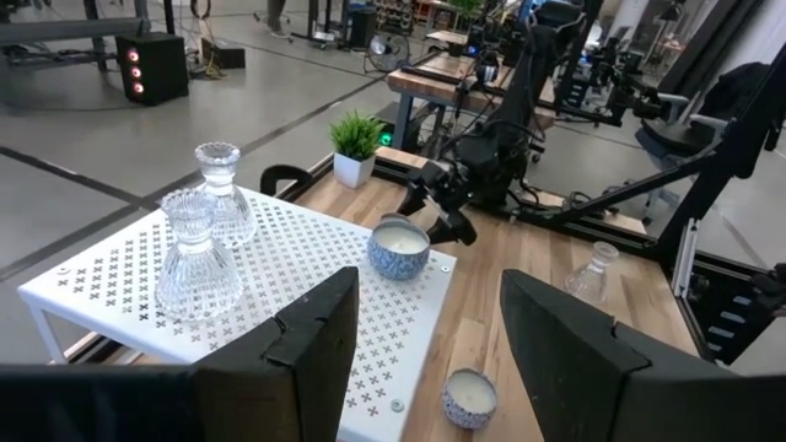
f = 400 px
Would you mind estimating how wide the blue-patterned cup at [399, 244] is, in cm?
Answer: 6.2 cm
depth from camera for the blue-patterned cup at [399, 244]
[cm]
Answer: 39.2 cm
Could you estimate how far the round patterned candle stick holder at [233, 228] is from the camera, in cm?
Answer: 42.1 cm
